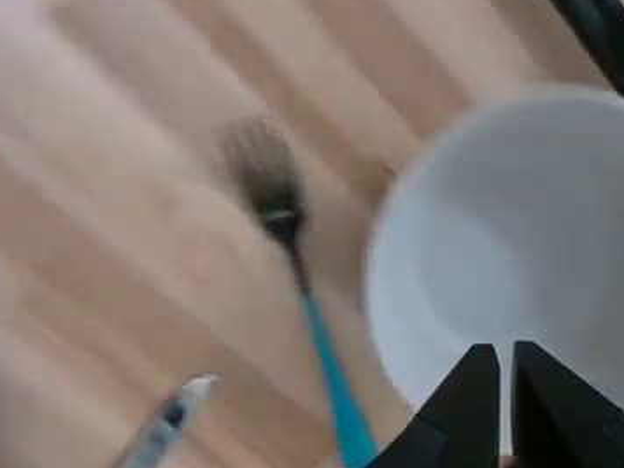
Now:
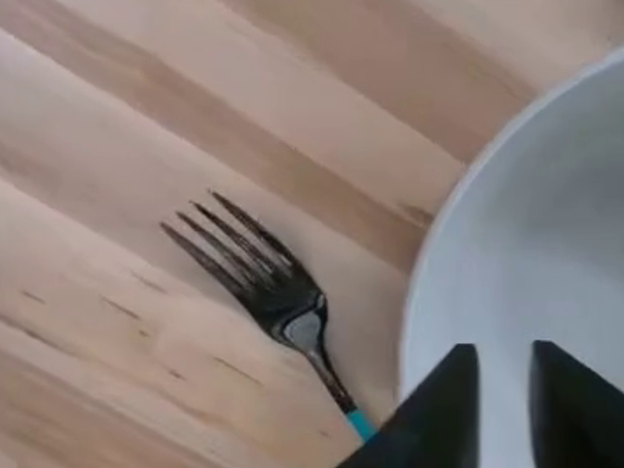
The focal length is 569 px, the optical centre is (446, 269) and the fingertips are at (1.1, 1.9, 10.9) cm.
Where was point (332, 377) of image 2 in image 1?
[297, 270]
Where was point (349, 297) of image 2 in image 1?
[325, 215]
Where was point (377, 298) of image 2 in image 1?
[344, 222]
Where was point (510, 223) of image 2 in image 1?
[445, 195]
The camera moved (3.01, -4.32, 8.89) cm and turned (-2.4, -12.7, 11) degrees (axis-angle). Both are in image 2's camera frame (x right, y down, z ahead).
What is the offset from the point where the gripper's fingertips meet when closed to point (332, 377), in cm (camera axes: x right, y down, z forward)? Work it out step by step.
Match in image 1: (297, 270)
Lens distortion: small
Without the rotation = (297, 270) rotated by (2.4, 12.7, -11) degrees = (426, 262)
Parallax in y = 262 − 377 = -115 px
Pixels from centre = 262 − 269 = -7 px
Depth = (focal length × move down − pixels from centre × move ahead) / parallax = (569 × (-4.32) − (-7) × 8.89) / (-115) = (-2458.08 − (-62.23)) / (-115) = -2395.85 / (-115) = 20.8 cm
Right of the camera = (x − centre x) × depth / focal length = (332 − 446) × 20.8 / 569 = -4.2 cm
Down from the camera = (y − centre y) × depth / focal length = (377 − 269) × 20.8 / 569 = 3.9 cm
Offset = (right, down, depth) − fingertips = (-4.2, 3.9, 20.8) − (1.1, 1.9, 10.9) = (-5.3, 2.0, 9.9) cm
Is that point where the fingertips would close? no
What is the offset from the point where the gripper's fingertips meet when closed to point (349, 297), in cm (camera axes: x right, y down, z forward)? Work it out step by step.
Match in image 1: (325, 215)
Lens distortion: small
Without the rotation = (325, 215) rotated by (2.4, 12.7, -11) degrees = (442, 204)
Parallax in x = 442 − 349 = 93 px
Pixels from centre = 442 − 446 = -4 px
Depth = (focal length × move right − pixels from centre × move ahead) / parallax = (569 × 3.01 − (-4) × 8.89) / 93 = (1712.69 − (-35.56)) / 93 = 1748.25 / 93 = 18.8 cm
Right of the camera = (x − centre x) × depth / focal length = (349 − 446) × 18.8 / 569 = -3.2 cm
Down from the camera = (y − centre y) × depth / focal length = (297 − 269) × 18.8 / 569 = 0.9 cm
Offset = (right, down, depth) − fingertips = (-3.2, 0.9, 18.8) − (1.1, 1.9, 10.9) = (-4.3, -1.0, 7.9) cm
Is that point where the fingertips would close? no
